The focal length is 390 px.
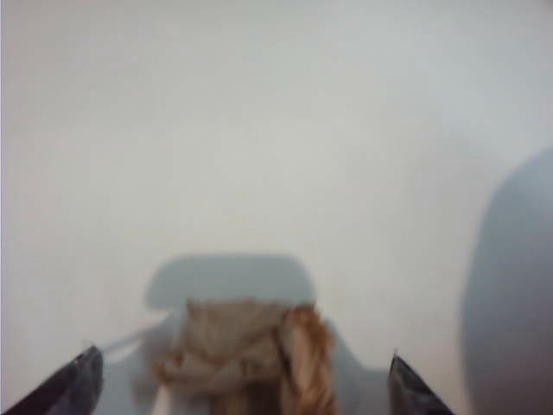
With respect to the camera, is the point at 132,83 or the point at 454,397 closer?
the point at 454,397

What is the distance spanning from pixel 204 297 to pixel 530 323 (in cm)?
17.3

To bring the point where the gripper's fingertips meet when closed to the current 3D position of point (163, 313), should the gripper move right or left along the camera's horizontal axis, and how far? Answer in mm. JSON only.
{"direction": "left", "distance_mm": 51}

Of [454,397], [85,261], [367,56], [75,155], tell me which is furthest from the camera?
[367,56]

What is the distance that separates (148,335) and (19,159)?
0.146 m

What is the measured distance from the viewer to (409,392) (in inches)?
3.31

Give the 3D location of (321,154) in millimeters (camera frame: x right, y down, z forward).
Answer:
(27, -35, 265)

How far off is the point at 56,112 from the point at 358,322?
240 mm

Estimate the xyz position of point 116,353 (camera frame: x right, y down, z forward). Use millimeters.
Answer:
(-80, 71, 190)

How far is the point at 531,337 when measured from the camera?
206 mm

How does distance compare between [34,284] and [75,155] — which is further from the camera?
[75,155]

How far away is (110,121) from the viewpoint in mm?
270

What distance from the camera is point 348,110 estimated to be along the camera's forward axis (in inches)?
11.38

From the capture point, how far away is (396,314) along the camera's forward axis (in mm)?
208

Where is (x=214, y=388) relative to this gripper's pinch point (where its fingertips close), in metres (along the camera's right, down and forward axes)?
(-0.018, 0.035, 0.061)

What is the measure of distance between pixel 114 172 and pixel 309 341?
0.161 metres

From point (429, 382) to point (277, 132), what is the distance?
17.6 centimetres

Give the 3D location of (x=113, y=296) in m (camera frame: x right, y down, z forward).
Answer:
(-0.087, 0.047, 0.205)

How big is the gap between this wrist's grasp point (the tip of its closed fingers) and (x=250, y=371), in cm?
6.7

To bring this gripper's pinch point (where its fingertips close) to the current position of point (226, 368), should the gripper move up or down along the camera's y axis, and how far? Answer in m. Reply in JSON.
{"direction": "down", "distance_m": 0.026}

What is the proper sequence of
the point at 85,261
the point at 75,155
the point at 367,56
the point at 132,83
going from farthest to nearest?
the point at 367,56, the point at 132,83, the point at 75,155, the point at 85,261

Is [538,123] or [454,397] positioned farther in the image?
[538,123]

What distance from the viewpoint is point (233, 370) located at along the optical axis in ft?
0.505

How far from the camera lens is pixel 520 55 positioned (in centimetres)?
33.7

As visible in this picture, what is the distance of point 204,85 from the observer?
0.295 m

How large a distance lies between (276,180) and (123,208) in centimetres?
9.4

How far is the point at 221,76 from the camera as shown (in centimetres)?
30.1
